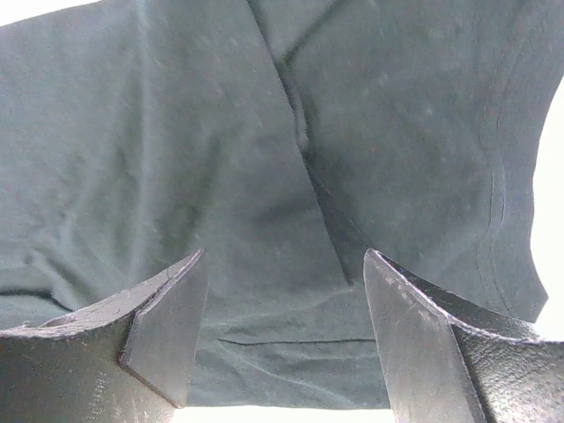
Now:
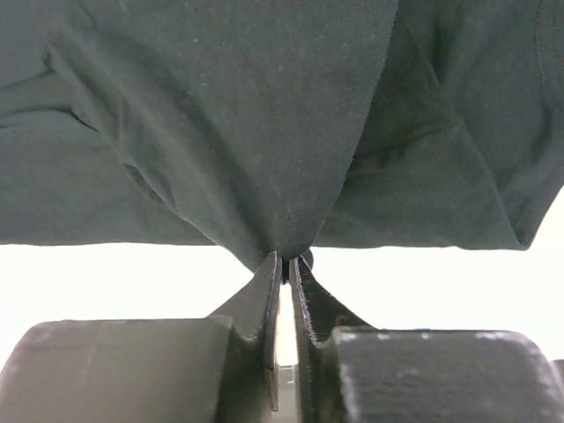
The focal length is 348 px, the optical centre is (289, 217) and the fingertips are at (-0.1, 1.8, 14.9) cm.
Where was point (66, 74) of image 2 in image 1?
[48, 271]
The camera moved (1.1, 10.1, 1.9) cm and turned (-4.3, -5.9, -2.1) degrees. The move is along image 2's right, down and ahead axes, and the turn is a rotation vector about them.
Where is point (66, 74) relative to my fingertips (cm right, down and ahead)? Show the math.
In image 1: (48, 271)
Lens distortion: small
Corrected for the turn = (48, 271) rotated by (4.3, 5.9, 2.1) degrees = (98, 234)
Parallax in y = 234 − 74 = 160 px
Pixels from centre = 234 − 217 = 17 px
Depth = (focal length × move down − pixels from centre × move ahead) / parallax = (348 × 10.1 − 17 × 1.9) / 160 = (3514.8 − 32.3) / 160 = 3482.5 / 160 = 21.8 cm
Right of the camera ≈ -14.2 cm
Down from the camera ≈ -9.1 cm
Offset = (right, down, depth) − fingertips = (-14.2, -9.1, 21.8) − (-0.1, 1.8, 14.9) = (-14.1, -10.9, 6.9) cm
Between the fingers? no
